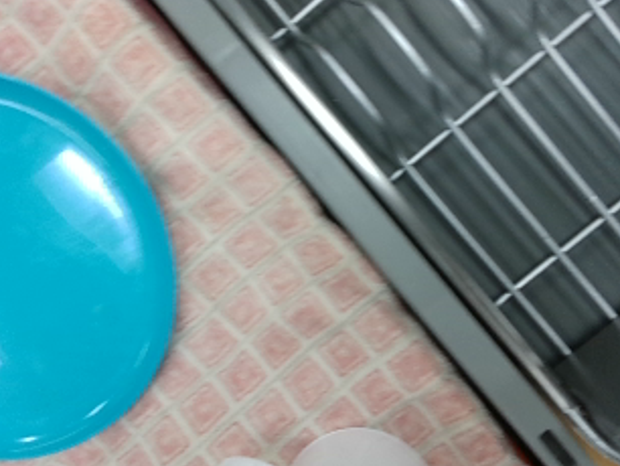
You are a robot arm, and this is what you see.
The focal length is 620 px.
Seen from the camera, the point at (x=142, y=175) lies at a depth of 0.272 m.
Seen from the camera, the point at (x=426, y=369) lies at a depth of 0.269 m.
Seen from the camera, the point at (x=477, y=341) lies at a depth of 0.251 m.
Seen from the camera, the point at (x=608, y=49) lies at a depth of 0.323 m.
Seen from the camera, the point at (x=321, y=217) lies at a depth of 0.272 m.
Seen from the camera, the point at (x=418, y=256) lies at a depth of 0.250 m.
